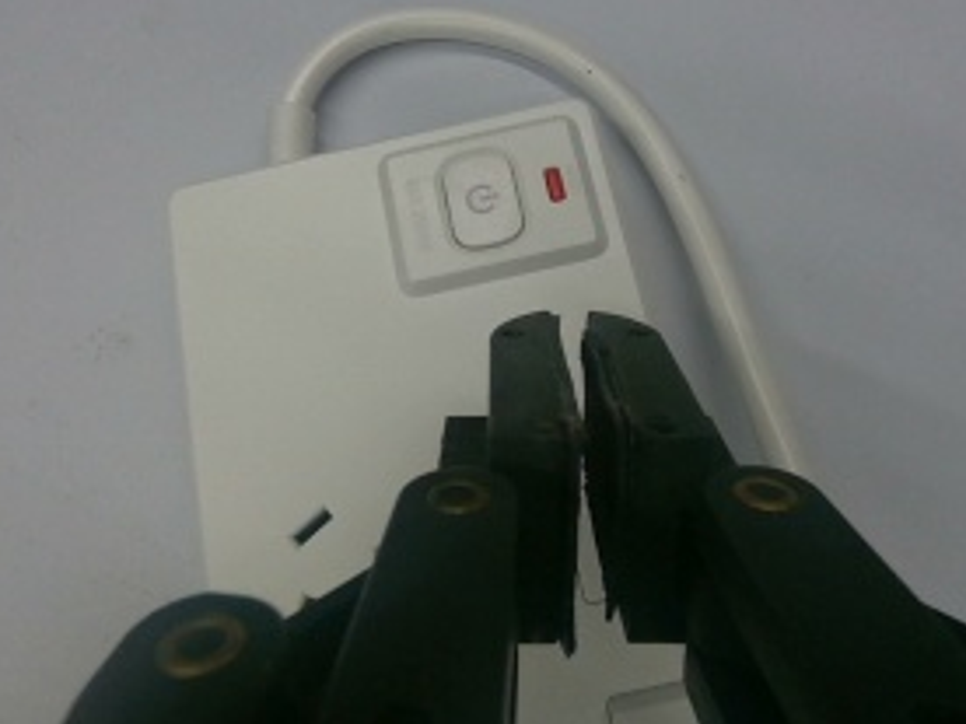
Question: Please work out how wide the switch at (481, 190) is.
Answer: 0.013 metres.

